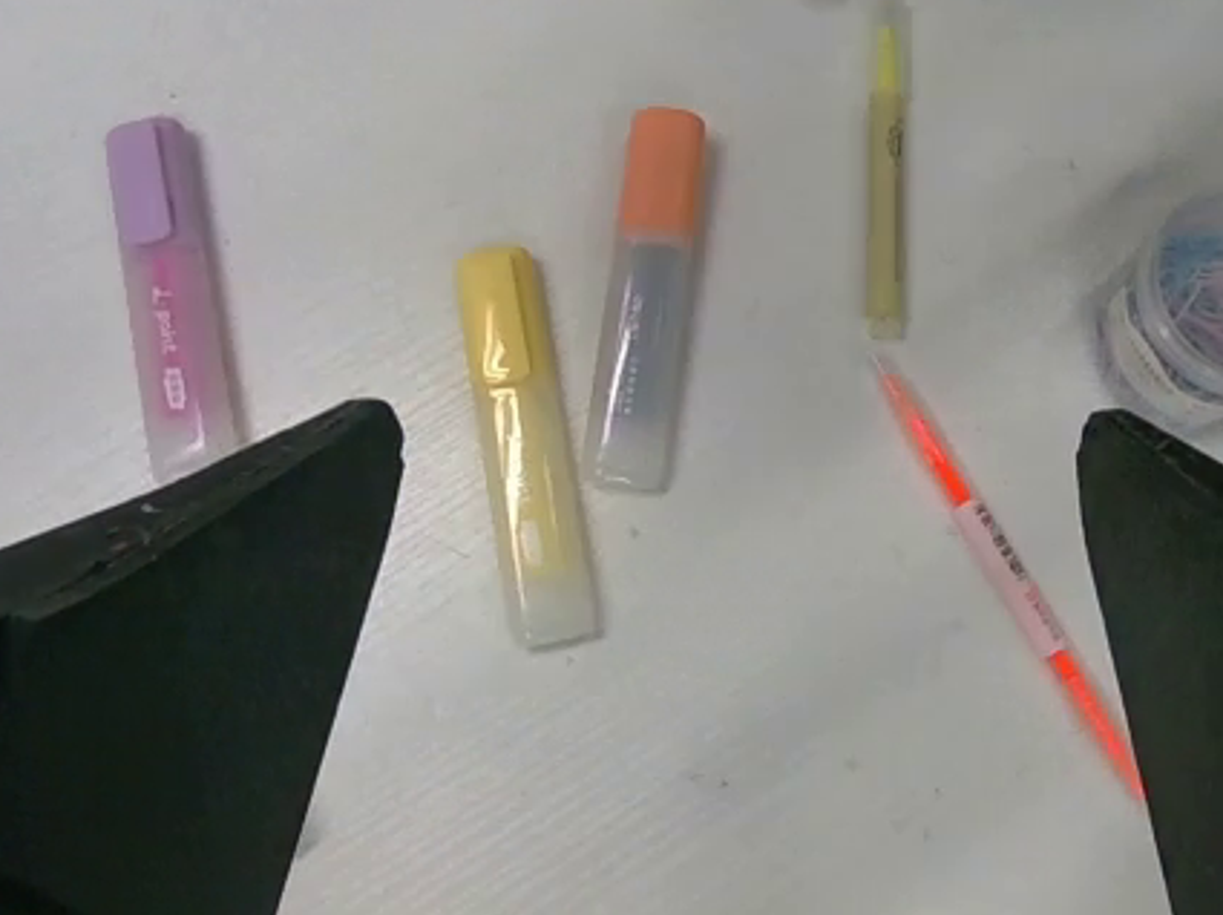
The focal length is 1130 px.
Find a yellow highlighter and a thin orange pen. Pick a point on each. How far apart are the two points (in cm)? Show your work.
Yellow highlighter: pixel (545, 571), depth ≈ 31.1 cm
Thin orange pen: pixel (994, 553), depth ≈ 32.9 cm
Difference in the image plane ≈ 12.8 cm
Depth difference = 32.9 - 31.1 = 1.8 cm
Straight-line distance = sqrt(difference in the image plane^2 + depth difference^2) = sqrt(12.8^2 + 1.8^2) = 12.9 cm
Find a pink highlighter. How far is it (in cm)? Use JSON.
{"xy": [188, 410], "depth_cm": 32.0}
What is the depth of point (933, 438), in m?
0.338
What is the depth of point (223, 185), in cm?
35.4
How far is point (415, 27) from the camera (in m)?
0.374
